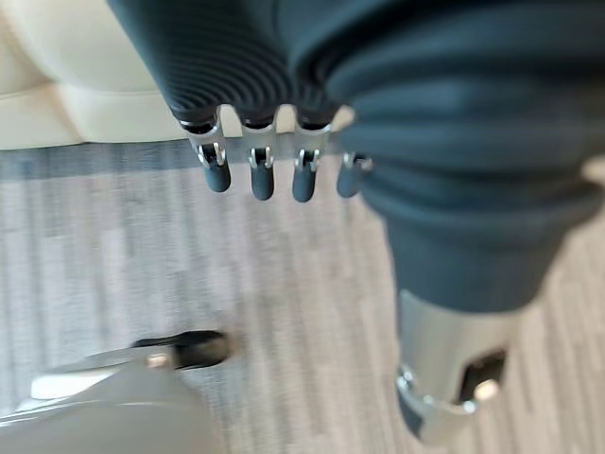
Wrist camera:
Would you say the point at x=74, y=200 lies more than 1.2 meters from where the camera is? Nope.
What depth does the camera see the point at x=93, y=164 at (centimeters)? In camera coordinates, the point at x=93, y=164 has a depth of 57.8 centimeters.
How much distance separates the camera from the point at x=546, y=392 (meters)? In camera coordinates, the point at x=546, y=392 has a depth of 0.799 meters.
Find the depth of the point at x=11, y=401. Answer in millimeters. From where the picture was taken, the point at x=11, y=401 is about 504 millimeters away.
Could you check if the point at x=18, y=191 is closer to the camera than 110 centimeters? Yep.
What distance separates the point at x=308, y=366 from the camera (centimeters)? The camera sees the point at x=308, y=366 at a depth of 61.9 centimeters.
